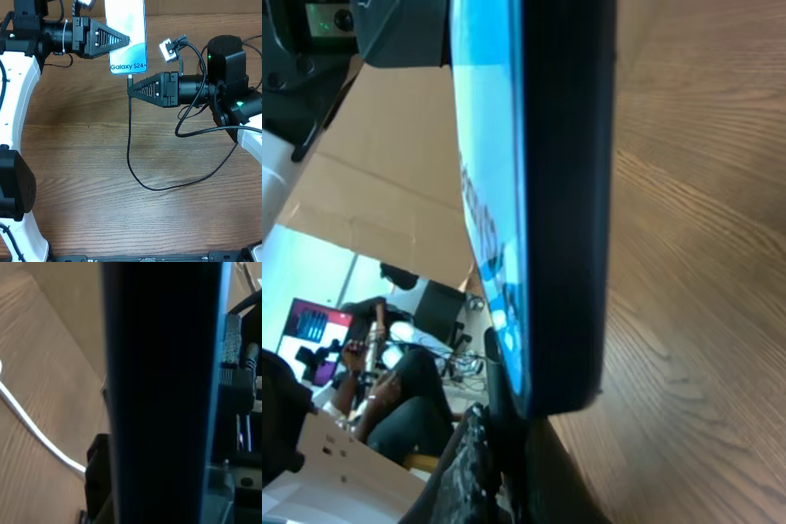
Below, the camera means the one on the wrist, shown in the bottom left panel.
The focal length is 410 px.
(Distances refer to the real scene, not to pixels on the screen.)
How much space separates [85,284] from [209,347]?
92.9 cm

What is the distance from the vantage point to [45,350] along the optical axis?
2.787ft

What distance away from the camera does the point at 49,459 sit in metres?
0.71

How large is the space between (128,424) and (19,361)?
0.71m

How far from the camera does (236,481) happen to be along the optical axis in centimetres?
20.7

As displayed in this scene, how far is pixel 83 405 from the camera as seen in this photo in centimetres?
91.5

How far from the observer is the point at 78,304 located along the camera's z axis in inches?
37.78

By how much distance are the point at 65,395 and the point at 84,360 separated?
0.596 feet

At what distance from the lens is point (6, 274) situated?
2.689ft

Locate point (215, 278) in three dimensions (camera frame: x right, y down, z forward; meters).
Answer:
(0.009, -0.012, 0.042)

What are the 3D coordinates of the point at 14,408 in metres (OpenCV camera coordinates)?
(-0.185, 0.022, 0.669)

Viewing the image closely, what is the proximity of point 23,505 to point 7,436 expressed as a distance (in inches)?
4.04

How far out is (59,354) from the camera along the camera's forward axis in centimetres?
89.7

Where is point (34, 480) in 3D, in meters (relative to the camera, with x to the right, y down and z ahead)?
(-0.148, 0.134, 0.656)

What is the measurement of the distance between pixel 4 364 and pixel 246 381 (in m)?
0.54

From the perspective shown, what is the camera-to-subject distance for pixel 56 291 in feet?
3.10

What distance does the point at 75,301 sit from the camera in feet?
3.14
